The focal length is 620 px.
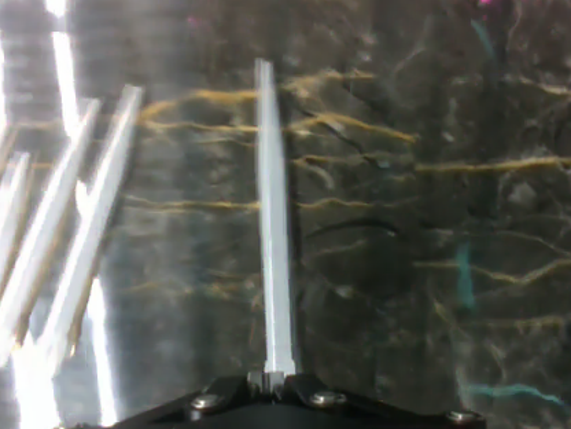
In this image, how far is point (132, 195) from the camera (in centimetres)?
27.3

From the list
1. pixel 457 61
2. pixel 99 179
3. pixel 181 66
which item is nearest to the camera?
pixel 457 61

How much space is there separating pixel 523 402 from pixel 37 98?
246 millimetres

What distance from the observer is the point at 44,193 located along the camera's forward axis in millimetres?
281

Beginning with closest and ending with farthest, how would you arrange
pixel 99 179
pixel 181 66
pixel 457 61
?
pixel 457 61
pixel 181 66
pixel 99 179

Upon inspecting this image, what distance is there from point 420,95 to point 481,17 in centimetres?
3.4

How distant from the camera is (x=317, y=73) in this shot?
239mm

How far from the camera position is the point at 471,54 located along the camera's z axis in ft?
0.742

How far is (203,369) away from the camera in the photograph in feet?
0.972

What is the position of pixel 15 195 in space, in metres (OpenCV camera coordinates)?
(-0.124, -0.009, 0.285)

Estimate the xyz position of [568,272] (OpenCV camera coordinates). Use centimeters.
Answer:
(11.1, 2.3, 24.6)

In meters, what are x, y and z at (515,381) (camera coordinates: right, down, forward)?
(0.098, 0.071, 0.266)

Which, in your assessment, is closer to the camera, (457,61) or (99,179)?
(457,61)

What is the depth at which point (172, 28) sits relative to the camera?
24.5cm

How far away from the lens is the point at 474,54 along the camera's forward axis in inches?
8.90

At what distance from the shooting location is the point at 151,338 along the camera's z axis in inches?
11.66

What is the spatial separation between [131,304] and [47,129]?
88 millimetres

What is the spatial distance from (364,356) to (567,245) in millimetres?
96

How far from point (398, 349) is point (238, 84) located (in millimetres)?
133

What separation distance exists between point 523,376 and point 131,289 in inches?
7.00

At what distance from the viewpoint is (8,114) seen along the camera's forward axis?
0.894ft

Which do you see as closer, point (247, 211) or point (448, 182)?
point (448, 182)
